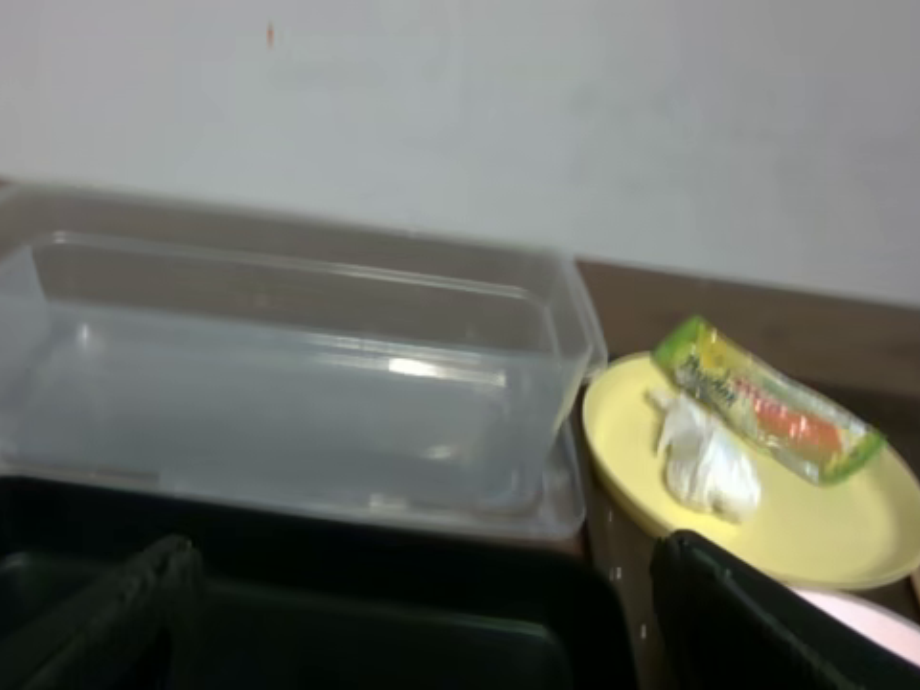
Operator: Please report the left/right offset of the white tissue from the gripper.
Robot: Right: 14.9 cm.
Operator: Please report the left/right offset of the round yellow plate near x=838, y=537 from the gripper.
Robot: Right: 21.8 cm.
Operator: Please report the left/right offset of the black tray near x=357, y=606 from the gripper.
Robot: Left: 2.8 cm.
Operator: Vertically, in the gripper's view, how far is the black tray from the jaws' center line?
Robot: Down: 14.2 cm.
